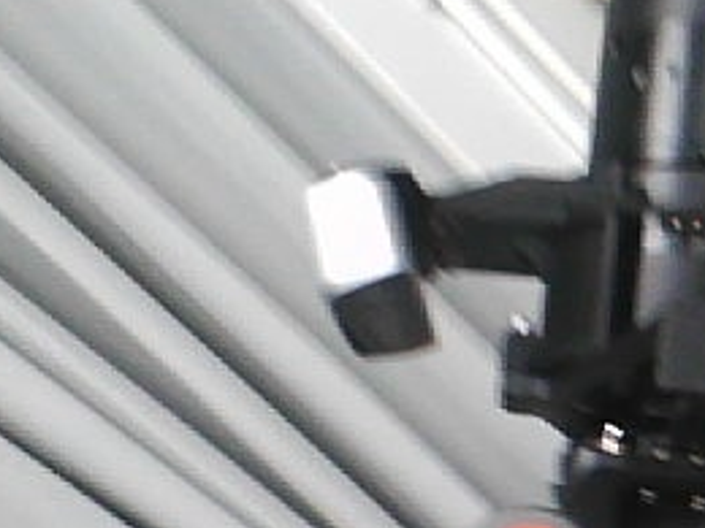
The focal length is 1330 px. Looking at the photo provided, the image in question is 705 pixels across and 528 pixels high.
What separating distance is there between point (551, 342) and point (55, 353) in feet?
1.657

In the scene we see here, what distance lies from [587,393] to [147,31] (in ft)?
2.134

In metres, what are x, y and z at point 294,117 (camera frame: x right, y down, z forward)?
(-0.042, -0.107, 0.984)

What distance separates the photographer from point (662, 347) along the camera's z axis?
0.933 ft

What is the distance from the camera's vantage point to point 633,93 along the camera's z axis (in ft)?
1.076

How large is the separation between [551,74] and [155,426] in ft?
1.684

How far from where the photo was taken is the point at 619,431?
0.301 m

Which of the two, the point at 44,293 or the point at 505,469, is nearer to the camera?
the point at 44,293

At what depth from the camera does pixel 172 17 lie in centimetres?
94.7

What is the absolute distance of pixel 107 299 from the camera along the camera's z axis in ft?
2.670

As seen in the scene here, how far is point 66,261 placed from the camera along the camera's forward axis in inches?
31.76

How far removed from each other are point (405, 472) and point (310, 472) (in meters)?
0.079

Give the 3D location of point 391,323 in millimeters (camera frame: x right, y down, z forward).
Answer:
(9, 14, 320)

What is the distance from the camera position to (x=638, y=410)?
29.6cm

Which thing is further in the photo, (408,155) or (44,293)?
(408,155)

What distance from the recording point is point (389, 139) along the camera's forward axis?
3.371ft

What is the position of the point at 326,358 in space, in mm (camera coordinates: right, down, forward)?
(-17, 64, 897)

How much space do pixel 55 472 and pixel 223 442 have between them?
0.391 ft

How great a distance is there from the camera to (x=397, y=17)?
1061 mm

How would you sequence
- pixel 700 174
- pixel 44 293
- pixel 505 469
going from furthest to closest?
1. pixel 505 469
2. pixel 44 293
3. pixel 700 174

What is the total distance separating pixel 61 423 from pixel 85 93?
237 millimetres

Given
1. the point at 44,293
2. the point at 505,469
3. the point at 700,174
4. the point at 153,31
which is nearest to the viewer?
the point at 700,174
